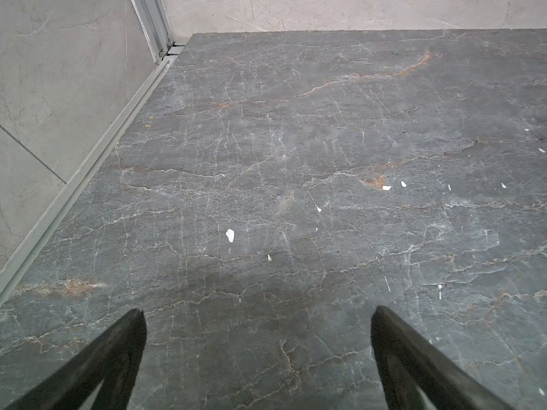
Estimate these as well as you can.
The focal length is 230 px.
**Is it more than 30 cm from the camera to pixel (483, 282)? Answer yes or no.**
no

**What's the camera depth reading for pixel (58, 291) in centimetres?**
15.5 cm

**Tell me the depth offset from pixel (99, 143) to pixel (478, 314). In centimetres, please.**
-16.1 cm

